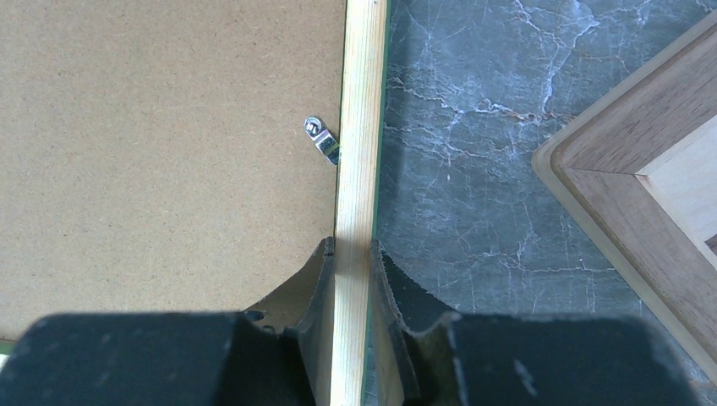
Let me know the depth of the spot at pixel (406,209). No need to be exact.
16 centimeters
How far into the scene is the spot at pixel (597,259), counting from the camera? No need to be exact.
15 centimeters
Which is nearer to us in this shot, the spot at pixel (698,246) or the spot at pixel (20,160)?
the spot at pixel (698,246)
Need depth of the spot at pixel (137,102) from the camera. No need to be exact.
16 centimeters
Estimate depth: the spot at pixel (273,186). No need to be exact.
16 centimeters
